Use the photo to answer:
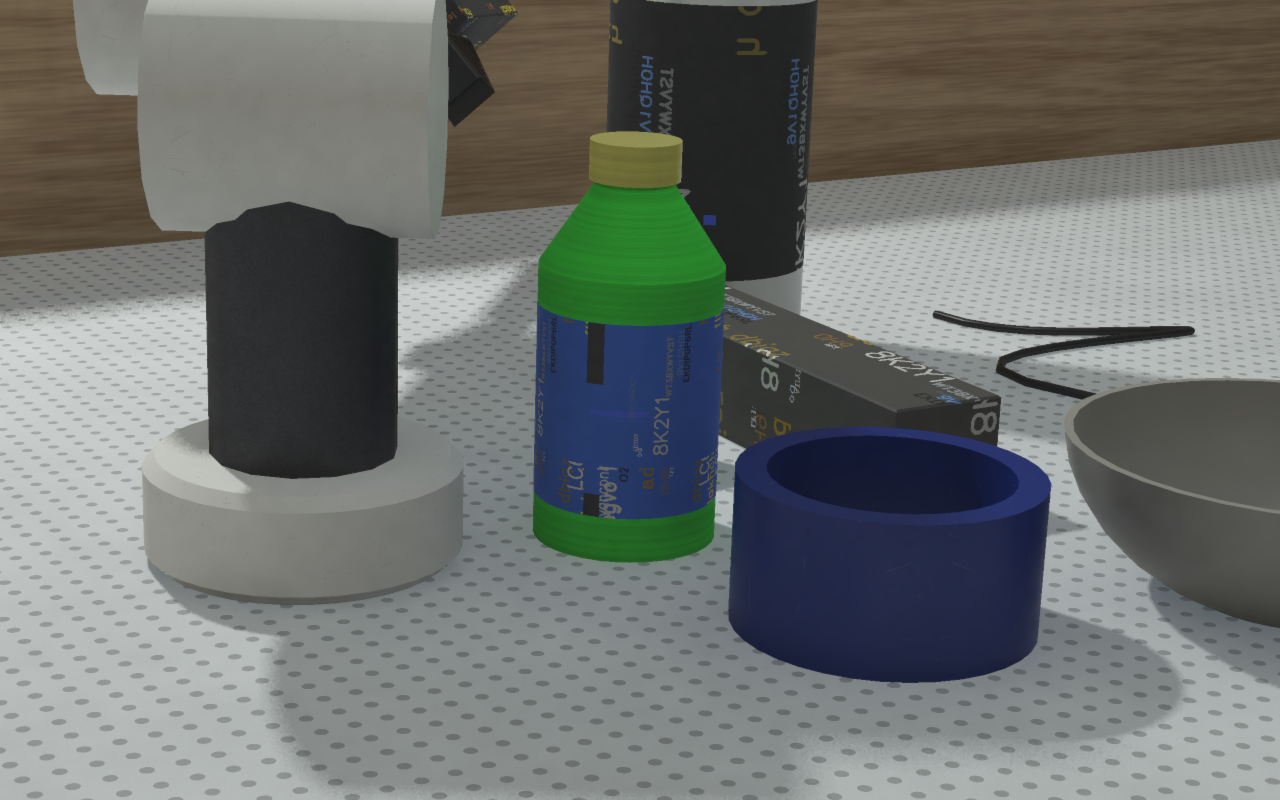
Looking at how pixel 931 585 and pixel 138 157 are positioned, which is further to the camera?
pixel 138 157

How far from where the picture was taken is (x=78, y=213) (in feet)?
3.765

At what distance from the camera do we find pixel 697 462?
0.743 meters

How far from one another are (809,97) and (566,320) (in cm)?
27.6

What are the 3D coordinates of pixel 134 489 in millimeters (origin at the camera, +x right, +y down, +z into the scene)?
(-177, 31, 796)

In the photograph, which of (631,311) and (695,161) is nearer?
(631,311)

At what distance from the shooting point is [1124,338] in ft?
3.405

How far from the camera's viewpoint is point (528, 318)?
104.7 centimetres

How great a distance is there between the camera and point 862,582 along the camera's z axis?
64.7cm

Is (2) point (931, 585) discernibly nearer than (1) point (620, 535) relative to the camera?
Yes

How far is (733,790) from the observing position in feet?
1.913

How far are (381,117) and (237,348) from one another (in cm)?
8.9

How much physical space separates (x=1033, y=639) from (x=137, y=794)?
0.269 meters

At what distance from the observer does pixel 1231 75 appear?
1572mm

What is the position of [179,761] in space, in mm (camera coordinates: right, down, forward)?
(-119, 94, 589)

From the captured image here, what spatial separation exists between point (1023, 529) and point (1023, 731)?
6.3 cm

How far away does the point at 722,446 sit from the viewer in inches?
34.14
